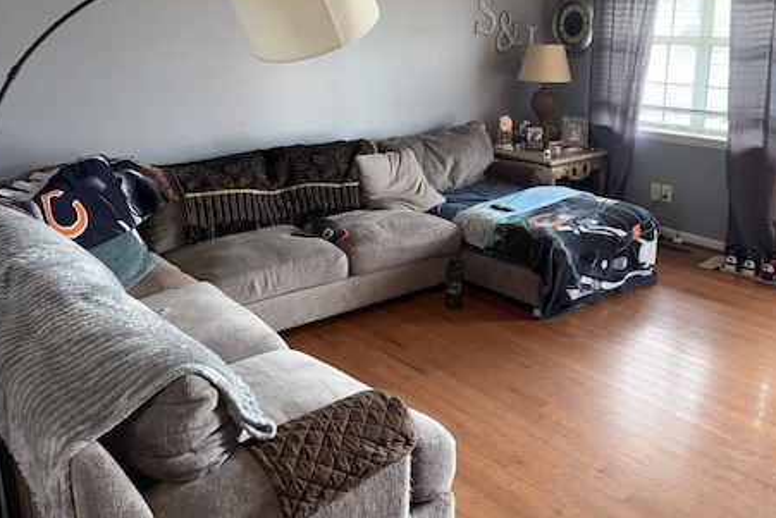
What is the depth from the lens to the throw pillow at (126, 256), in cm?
317.0
